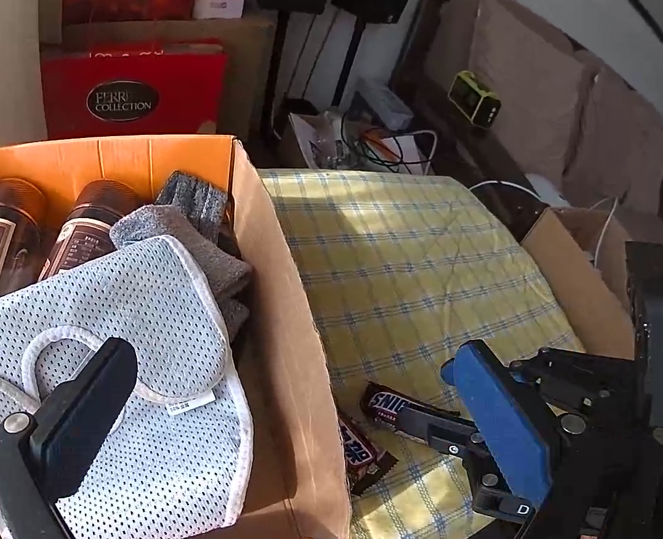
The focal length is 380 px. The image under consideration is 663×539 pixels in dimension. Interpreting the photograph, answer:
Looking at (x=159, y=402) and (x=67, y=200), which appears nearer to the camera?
(x=159, y=402)

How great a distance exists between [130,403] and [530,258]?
492mm

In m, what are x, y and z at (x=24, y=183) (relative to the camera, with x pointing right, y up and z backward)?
(-0.247, 0.064, -0.228)

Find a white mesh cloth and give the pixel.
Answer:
(125, 329)

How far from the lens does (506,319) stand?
0.39 metres

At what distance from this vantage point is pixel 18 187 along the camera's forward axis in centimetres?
22.3

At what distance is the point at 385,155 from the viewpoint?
2.664 feet

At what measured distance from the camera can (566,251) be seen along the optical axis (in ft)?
1.45

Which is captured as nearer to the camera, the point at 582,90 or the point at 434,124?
the point at 434,124

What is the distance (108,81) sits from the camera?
1.437 ft

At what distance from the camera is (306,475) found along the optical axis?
19.1 centimetres

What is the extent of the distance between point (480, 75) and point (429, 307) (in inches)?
31.97

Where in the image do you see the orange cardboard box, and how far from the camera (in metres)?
(279, 329), 0.233 metres

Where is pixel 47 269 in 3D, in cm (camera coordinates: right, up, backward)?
(-18.6, -0.5, -20.0)

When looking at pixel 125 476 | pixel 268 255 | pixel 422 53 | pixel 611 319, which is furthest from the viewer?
pixel 422 53

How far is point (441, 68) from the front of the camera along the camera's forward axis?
3.172 ft

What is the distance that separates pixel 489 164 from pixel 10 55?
79.0 cm

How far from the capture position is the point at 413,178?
0.51 meters

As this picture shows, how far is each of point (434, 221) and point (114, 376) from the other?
16.76 inches
